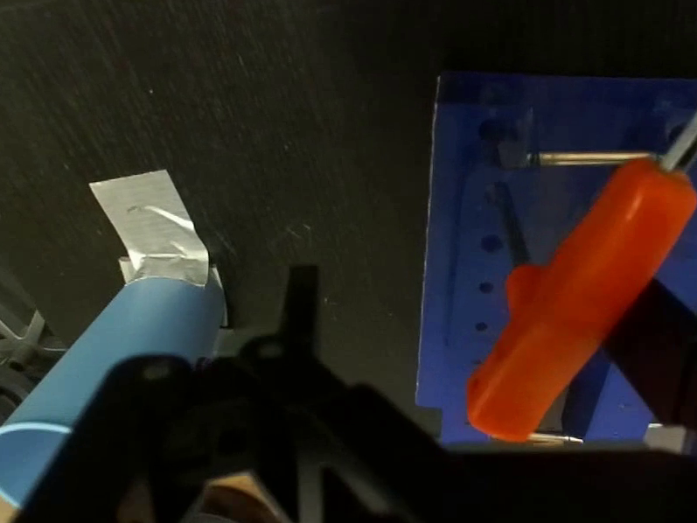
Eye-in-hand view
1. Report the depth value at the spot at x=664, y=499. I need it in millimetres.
The spot at x=664, y=499 sits about 84 millimetres away.
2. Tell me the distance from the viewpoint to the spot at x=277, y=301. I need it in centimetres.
The camera is 35.6 centimetres from the spot at x=277, y=301.
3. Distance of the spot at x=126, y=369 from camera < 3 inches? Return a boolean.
false
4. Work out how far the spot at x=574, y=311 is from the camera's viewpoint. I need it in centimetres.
The spot at x=574, y=311 sits about 14.9 centimetres away.
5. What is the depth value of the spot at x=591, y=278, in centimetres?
About 14.5 centimetres from the camera.
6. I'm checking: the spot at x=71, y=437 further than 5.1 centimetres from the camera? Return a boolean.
true
